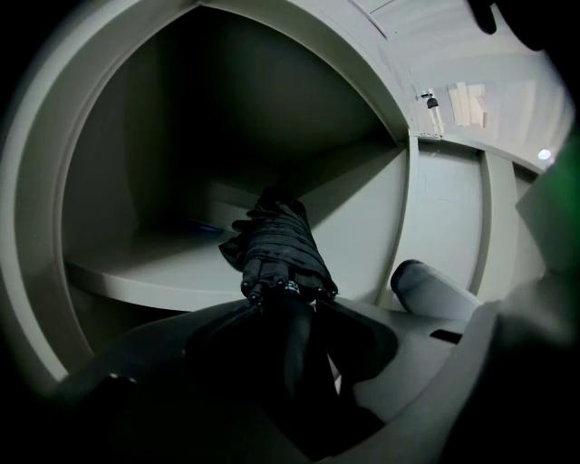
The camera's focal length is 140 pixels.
front-most of the spot at pixel (325,148), the spot at pixel (278,149)	spot at pixel (325,148)
front-most of the spot at pixel (173,304), the spot at pixel (337,237)	spot at pixel (173,304)
front-most of the spot at pixel (282,125), the spot at pixel (309,193)	spot at pixel (282,125)
